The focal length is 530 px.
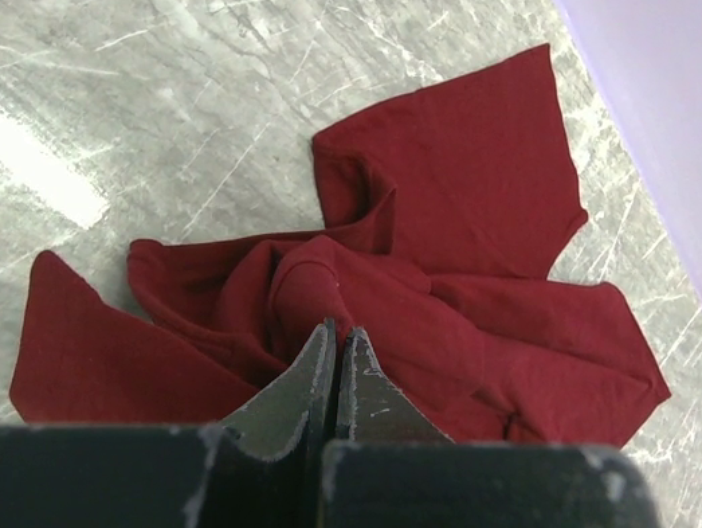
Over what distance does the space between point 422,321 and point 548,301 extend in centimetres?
17.8

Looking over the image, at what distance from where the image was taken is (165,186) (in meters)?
0.310

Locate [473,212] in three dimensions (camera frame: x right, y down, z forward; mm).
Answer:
(104, -43, 446)

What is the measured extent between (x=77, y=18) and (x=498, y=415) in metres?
0.417

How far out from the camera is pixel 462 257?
0.438 m

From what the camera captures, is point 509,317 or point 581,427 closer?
point 509,317

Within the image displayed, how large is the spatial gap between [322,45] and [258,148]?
0.291ft

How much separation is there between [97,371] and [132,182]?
0.359 ft

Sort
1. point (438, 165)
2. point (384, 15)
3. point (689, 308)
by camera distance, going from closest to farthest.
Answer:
point (384, 15) < point (438, 165) < point (689, 308)

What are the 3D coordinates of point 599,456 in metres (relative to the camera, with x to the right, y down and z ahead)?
(0.016, 0.012, 0.032)

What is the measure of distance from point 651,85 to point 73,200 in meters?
0.519

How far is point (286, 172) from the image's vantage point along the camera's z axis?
13.87 inches

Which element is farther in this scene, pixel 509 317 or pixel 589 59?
pixel 589 59

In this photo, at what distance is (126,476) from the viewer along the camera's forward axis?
0.105ft

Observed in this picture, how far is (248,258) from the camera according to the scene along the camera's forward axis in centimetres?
30.4

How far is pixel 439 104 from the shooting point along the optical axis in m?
0.421

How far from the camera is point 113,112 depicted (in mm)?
293

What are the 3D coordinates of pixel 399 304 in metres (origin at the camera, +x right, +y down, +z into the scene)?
(0.032, 0.026, 0.342)

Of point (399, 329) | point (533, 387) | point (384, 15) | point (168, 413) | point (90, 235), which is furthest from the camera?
point (533, 387)

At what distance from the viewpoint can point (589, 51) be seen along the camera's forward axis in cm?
51.9

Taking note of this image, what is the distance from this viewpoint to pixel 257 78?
1.107 feet

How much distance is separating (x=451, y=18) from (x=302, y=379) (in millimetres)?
403

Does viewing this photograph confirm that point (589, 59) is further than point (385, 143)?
Yes
